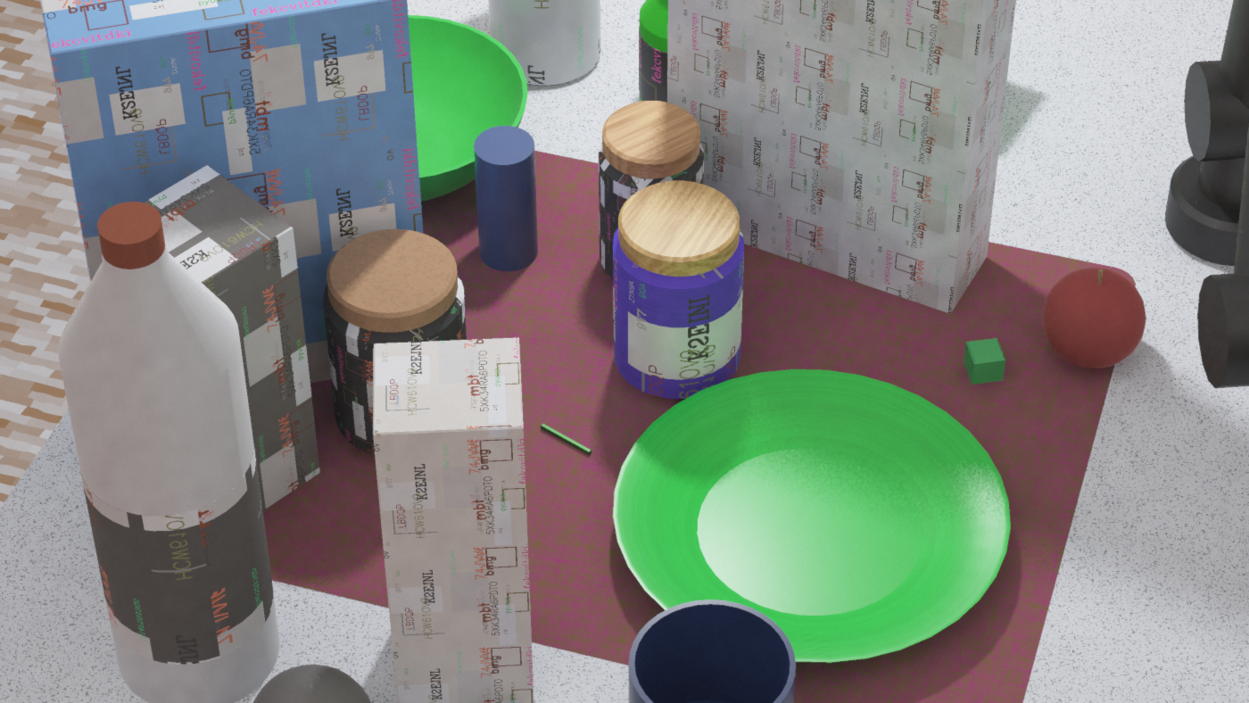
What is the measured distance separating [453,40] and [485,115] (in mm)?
56

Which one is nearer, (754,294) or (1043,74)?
(754,294)

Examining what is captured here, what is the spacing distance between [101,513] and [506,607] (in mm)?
212

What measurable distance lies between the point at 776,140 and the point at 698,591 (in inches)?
11.89

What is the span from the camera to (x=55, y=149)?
9.931 ft

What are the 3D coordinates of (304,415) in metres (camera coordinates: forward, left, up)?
(1.644, 0.180, -0.036)

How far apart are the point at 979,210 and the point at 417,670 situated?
46.5cm

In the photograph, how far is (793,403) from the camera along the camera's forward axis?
1704mm

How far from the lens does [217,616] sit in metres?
1.51

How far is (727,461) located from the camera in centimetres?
168.2

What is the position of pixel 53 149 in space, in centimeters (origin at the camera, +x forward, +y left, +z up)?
(302.7, 59.2, 20.9)

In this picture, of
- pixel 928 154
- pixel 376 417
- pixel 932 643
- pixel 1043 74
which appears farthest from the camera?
pixel 1043 74

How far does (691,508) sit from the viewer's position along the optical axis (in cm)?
165.6

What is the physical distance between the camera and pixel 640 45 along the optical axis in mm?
1875

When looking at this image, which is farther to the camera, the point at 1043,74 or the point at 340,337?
the point at 1043,74

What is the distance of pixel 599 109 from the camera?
75.53 inches

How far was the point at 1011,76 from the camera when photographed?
1942 mm
